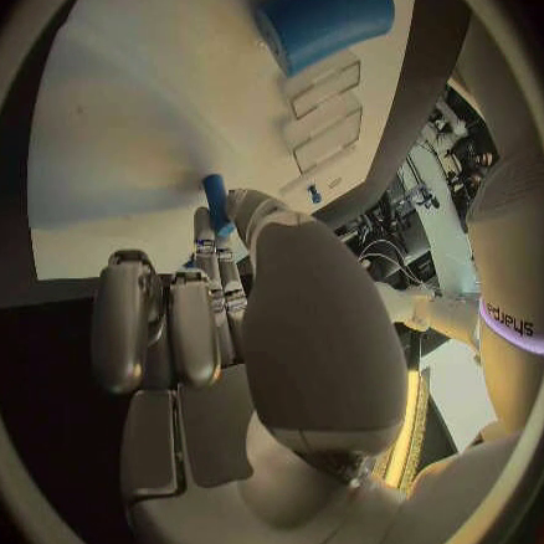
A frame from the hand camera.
Would you say the surface at (x=265, y=82) or the surface at (x=188, y=203) is farther from the camera?

surface at (x=188, y=203)

Depth-wise, the surface at (x=229, y=95) or the surface at (x=287, y=188): which comes first?

surface at (x=229, y=95)

How far does the camera sit from the surface at (x=324, y=92)? Use cm. A rough figure will do. Number only.

9

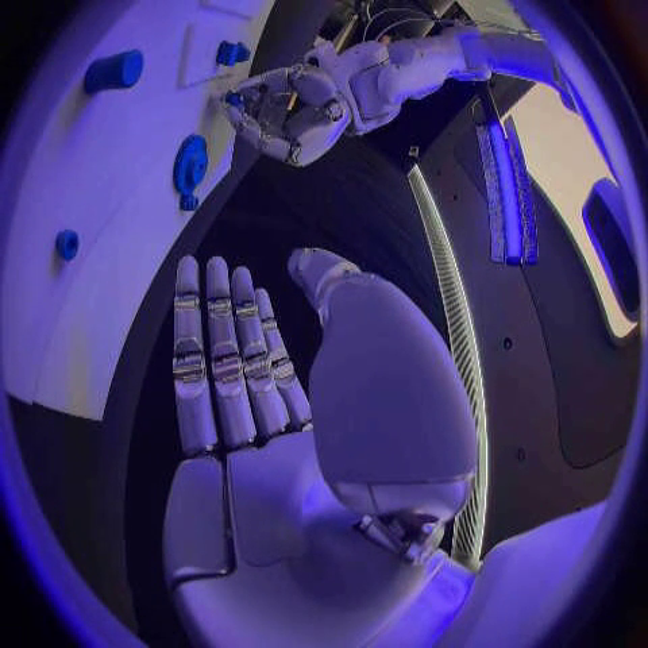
Would you say the surface at (x=465, y=243) or the surface at (x=415, y=185) is farther from the camera?

surface at (x=415, y=185)

Depth-wise, the surface at (x=300, y=207) or the surface at (x=174, y=263): which comes first?

surface at (x=174, y=263)

How far does the camera sit from the surface at (x=475, y=340)? Use cm. A rough figure will do. Number only.

118

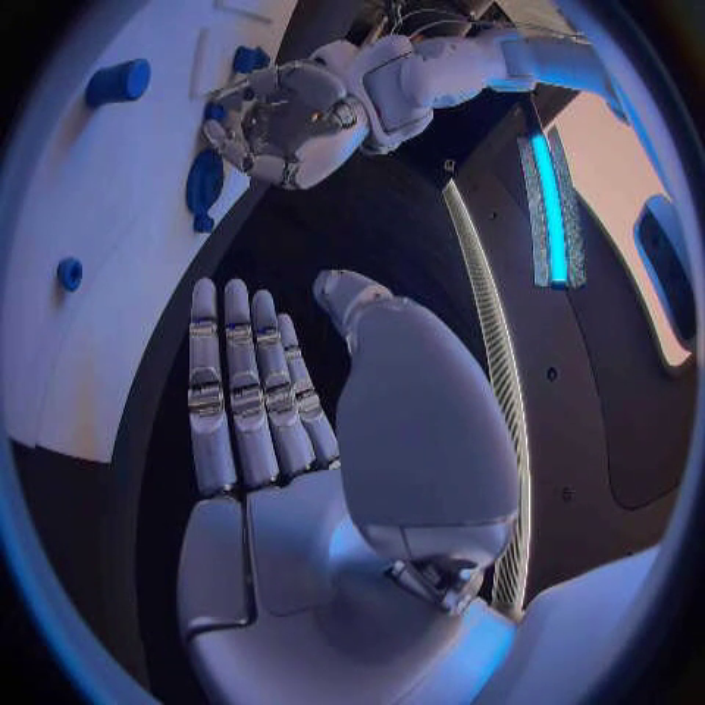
Would you say the surface at (x=450, y=178) or the surface at (x=201, y=204) is farther from the camera?

surface at (x=450, y=178)

Depth-wise, the surface at (x=428, y=174) or the surface at (x=503, y=325): which comes first?

surface at (x=503, y=325)

How far does the camera sit from the surface at (x=362, y=248)? Use cm. A rough figure will do. Number only.

103

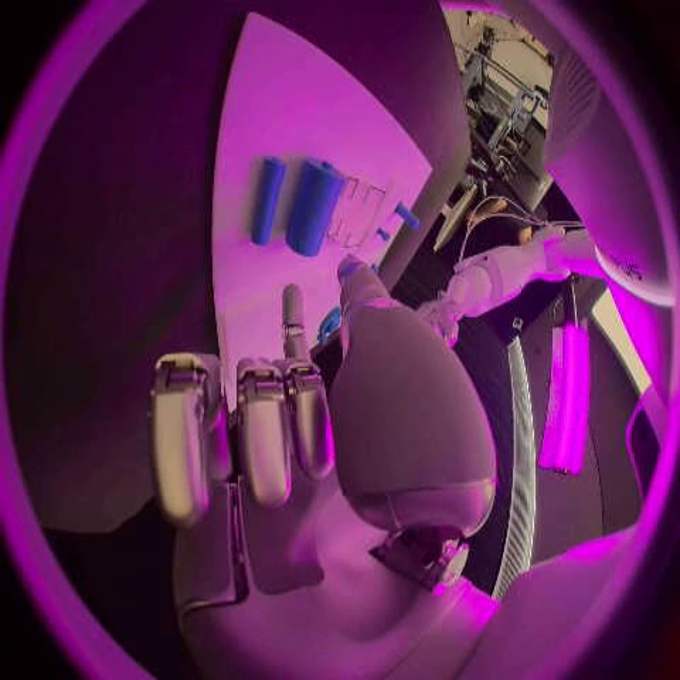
Would you say the surface at (x=485, y=326) or the surface at (x=223, y=325) is farther from the camera?

surface at (x=485, y=326)

Depth-wise, the surface at (x=492, y=275) or the surface at (x=292, y=162): which comes first?

surface at (x=292, y=162)

How far does the camera sit from the surface at (x=230, y=360)? Use cm. A rough figure will do. Number only.

21

